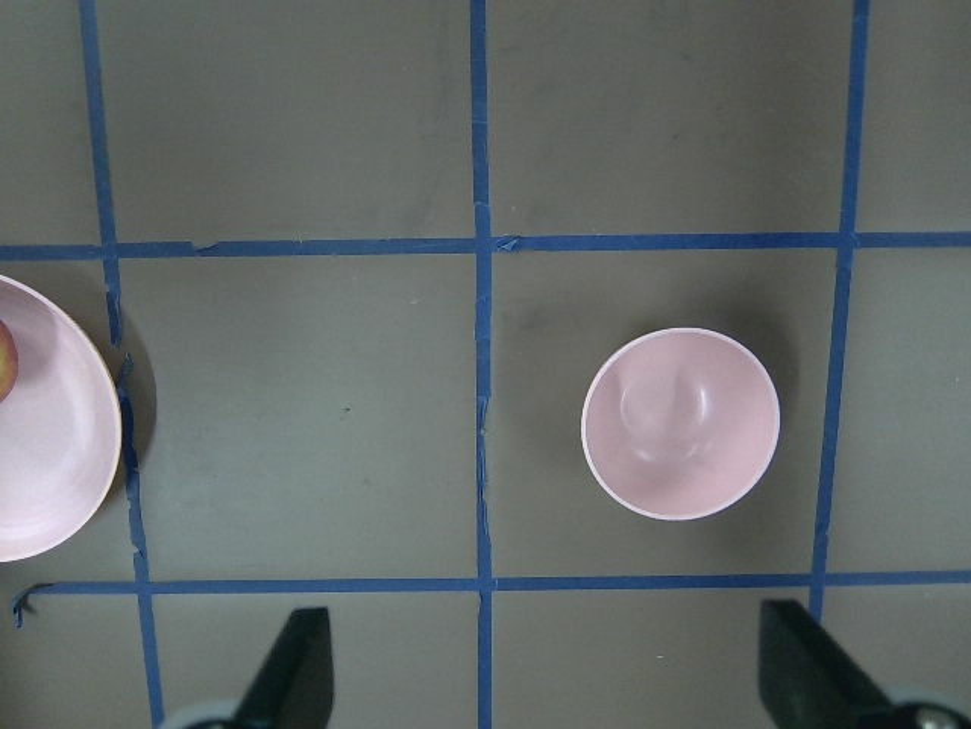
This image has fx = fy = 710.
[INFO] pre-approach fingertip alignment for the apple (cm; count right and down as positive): (-31, -4)
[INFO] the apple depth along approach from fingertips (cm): 28
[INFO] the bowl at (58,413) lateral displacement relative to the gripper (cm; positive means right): -30
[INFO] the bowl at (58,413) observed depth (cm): 47
